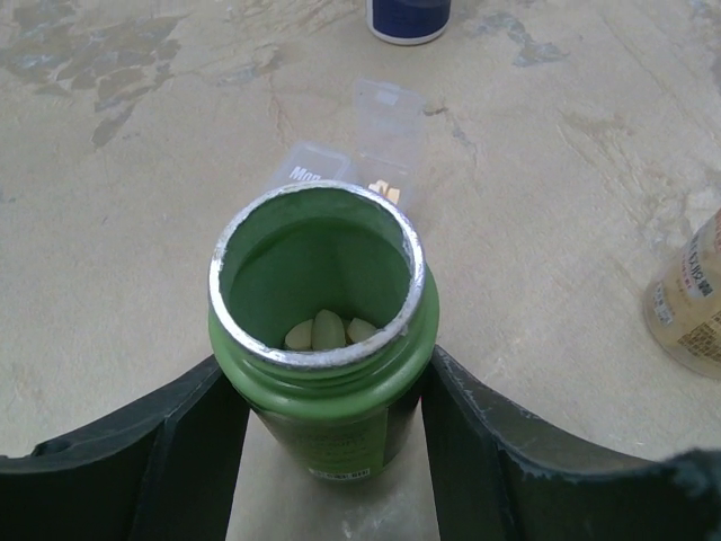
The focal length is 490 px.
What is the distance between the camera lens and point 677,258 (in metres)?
0.18

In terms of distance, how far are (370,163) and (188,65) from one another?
136mm

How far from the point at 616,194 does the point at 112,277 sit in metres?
0.23

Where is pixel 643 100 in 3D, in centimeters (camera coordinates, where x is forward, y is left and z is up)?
(25.8, -15.1, 9.0)

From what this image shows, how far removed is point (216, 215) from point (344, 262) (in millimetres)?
122

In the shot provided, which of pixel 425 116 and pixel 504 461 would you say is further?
pixel 425 116

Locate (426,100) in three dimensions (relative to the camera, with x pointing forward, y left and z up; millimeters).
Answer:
(264, -36, 92)

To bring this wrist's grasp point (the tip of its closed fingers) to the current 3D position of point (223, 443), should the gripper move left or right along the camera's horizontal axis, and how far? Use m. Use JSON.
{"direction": "left", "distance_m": 0.025}

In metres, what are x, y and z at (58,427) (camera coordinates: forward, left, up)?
(0.180, 0.114, -0.059)

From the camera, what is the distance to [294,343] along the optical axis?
0.14 metres

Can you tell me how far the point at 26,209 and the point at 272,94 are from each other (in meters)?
0.14

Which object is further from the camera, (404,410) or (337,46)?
(337,46)

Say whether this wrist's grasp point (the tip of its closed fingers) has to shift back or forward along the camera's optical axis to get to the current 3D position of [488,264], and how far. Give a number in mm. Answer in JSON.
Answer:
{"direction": "forward", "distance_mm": 61}

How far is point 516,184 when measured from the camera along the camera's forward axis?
0.23 meters

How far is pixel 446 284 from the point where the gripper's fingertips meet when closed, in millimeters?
75

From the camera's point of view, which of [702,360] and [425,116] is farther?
[425,116]

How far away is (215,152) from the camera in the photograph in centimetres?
25.0

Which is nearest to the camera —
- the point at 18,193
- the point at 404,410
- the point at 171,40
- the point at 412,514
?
the point at 404,410

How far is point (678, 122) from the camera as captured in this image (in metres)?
0.25

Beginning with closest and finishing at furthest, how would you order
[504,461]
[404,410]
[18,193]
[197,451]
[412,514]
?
1. [504,461]
2. [197,451]
3. [404,410]
4. [412,514]
5. [18,193]

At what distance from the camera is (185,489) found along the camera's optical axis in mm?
89

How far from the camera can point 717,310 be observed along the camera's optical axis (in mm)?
155

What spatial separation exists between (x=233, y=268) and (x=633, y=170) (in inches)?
8.27

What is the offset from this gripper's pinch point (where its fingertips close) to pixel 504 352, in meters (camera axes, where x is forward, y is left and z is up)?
(0.041, -0.063, -0.007)

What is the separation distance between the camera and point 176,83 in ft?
0.92

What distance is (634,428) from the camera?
17.2 centimetres

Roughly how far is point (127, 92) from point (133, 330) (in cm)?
15.4
